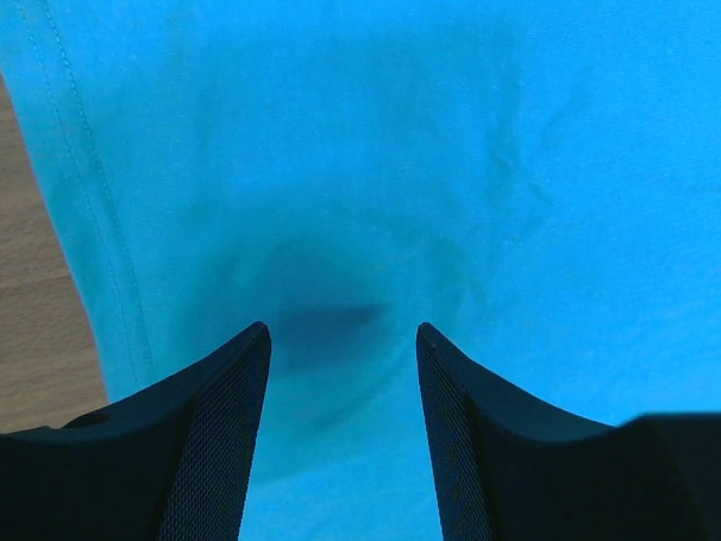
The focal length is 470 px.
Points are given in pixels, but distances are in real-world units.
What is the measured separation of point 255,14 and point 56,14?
0.055 m

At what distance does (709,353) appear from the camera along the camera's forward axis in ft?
0.642

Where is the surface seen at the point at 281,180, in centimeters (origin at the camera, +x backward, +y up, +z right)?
(-15.2, 2.9, -2.6)

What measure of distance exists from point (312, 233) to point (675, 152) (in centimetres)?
13.3

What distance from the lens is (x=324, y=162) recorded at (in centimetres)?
15.2

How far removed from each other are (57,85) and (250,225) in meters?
0.068

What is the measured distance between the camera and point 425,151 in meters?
0.155

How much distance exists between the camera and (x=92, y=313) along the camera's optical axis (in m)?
0.158

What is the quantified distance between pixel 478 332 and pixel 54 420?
161 mm

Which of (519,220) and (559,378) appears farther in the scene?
(559,378)

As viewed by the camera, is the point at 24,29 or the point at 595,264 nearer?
the point at 24,29

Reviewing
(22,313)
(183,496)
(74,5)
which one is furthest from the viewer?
(22,313)

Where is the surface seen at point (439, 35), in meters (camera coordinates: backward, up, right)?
(-0.144, 0.073, 0.024)

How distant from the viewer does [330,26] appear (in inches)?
5.49

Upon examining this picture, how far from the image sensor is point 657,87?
158 mm

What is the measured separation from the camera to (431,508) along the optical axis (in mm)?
203

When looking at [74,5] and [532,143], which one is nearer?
[74,5]

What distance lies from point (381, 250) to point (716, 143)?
12.8 centimetres

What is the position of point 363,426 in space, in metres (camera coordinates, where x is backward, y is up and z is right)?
(-0.185, -0.062, 0.001)

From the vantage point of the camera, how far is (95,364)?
16.4 centimetres

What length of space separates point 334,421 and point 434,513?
0.223ft

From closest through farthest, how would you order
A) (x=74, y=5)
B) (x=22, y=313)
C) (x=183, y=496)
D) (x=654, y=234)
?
(x=183, y=496) → (x=74, y=5) → (x=22, y=313) → (x=654, y=234)

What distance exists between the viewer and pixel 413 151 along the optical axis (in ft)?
0.506
